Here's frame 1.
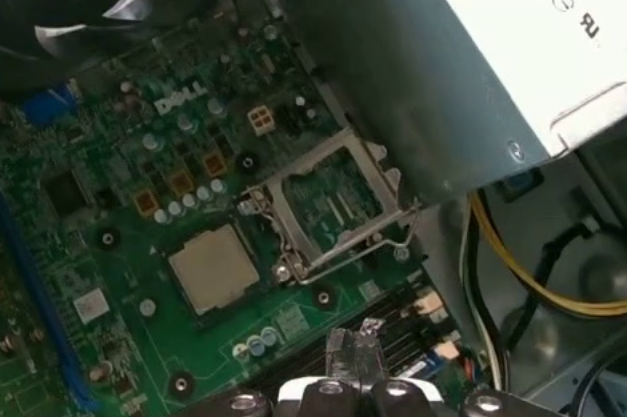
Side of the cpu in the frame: left.
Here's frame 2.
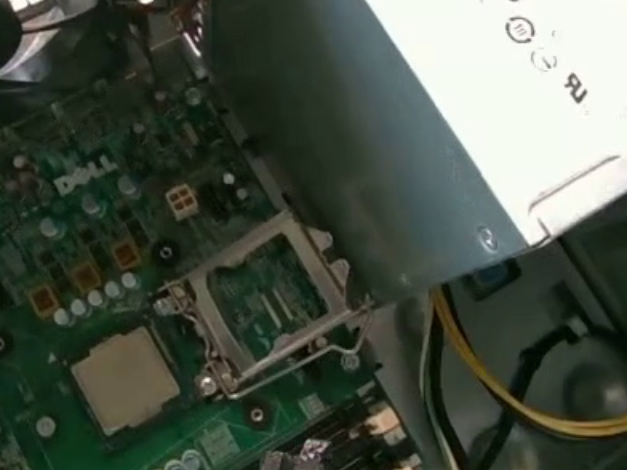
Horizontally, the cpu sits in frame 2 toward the left.
